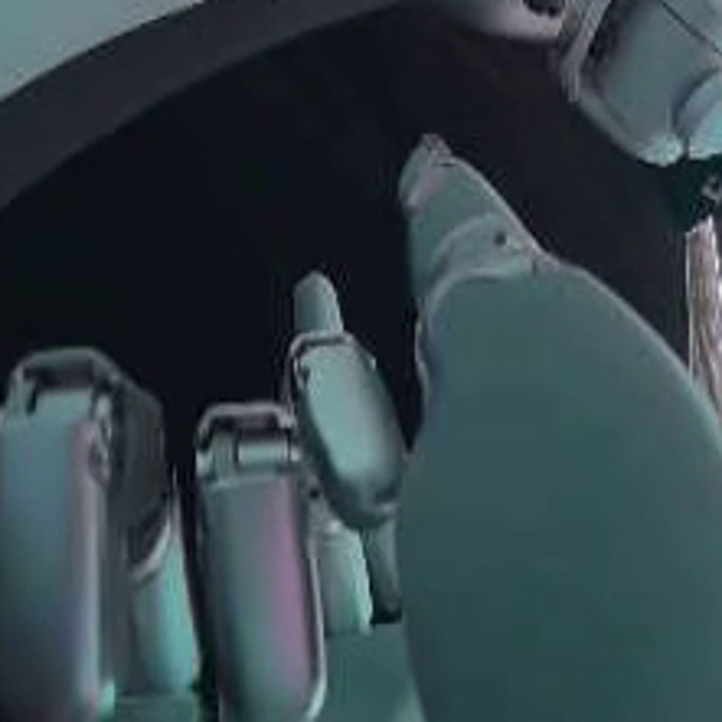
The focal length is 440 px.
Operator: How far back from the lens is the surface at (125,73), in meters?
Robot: 0.266 meters
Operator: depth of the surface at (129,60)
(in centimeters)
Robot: 25.8 centimeters
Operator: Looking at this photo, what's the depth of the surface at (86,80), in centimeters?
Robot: 23.6 centimeters
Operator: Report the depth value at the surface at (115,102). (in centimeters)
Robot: 28.0 centimeters
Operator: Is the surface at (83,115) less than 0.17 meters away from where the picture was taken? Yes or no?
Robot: No
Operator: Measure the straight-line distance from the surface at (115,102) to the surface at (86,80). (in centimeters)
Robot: 4.5 centimeters
